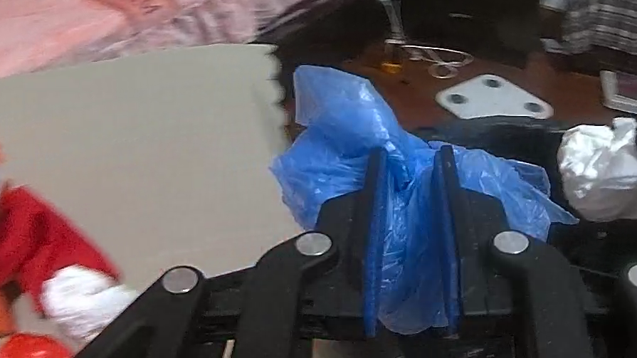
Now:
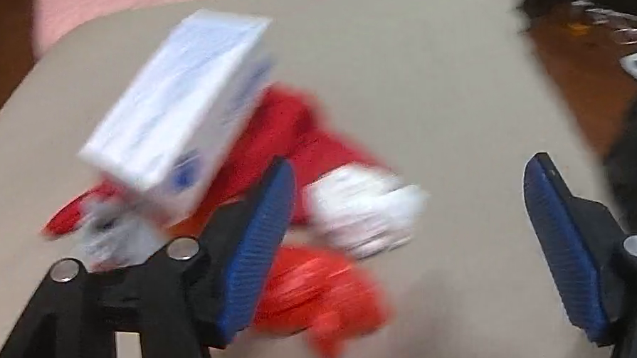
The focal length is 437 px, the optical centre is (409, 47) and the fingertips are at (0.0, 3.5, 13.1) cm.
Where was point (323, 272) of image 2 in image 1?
out of view
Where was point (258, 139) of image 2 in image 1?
[4, 242]
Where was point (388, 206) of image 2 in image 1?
[93, 307]
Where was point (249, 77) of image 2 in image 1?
out of view
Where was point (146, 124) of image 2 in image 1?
out of view
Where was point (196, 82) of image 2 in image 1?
out of view
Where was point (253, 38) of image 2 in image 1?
out of view
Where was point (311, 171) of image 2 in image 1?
[48, 268]
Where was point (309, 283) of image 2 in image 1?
out of view
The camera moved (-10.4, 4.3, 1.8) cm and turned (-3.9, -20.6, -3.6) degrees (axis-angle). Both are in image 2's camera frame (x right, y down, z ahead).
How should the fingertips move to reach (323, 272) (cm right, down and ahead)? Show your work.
In image 1: out of view, so can't triangulate
Estimated depth ~ 17.3 cm
Right of the camera ~ -3.8 cm
Down from the camera ~ 10.0 cm
From the fingertips = (right, down, depth) - fingertips = (-3.8, 10.0, 17.3) - (0.0, 3.5, 13.1) = (-3.8, 6.5, 4.2) cm
Between the fingers? no
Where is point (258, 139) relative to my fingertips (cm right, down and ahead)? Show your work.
In image 1: (4, 242)
Lens distortion: too large to triangulate
Estimated depth ~ 23.6 cm
Right of the camera ~ -8.7 cm
Down from the camera ~ 5.3 cm
From the fingertips = (right, down, depth) - fingertips = (-8.7, 5.3, 23.6) - (0.0, 3.5, 13.1) = (-8.7, 1.8, 10.5) cm
Between the fingers? no
